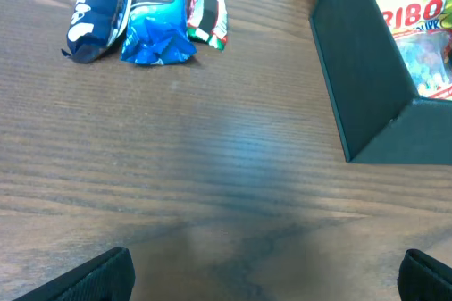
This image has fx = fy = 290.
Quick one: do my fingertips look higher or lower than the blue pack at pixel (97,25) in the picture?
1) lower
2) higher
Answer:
1
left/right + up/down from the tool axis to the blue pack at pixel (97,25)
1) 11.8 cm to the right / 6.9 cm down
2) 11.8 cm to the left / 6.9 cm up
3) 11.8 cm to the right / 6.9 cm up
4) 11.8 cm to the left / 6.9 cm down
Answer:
2
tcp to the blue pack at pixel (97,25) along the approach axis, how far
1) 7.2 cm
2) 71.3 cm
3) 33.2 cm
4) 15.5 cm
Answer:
4
